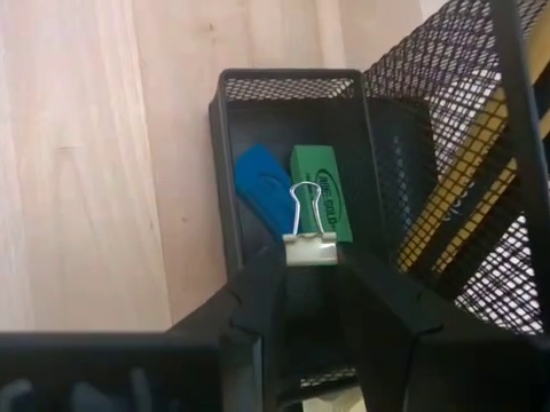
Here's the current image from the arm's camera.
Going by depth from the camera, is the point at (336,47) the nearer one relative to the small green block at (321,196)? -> no
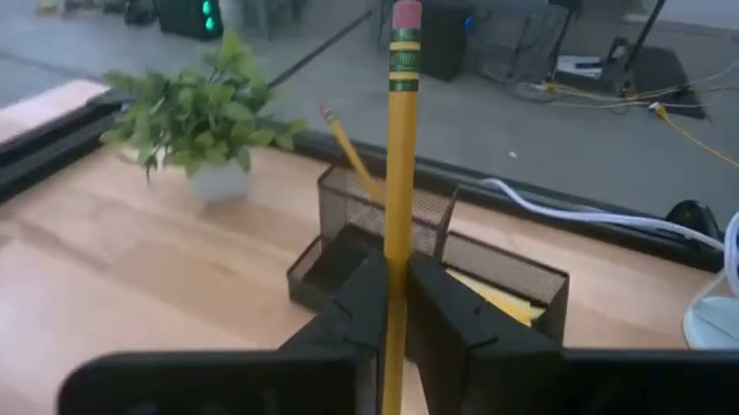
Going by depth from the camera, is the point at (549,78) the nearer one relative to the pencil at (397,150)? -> no
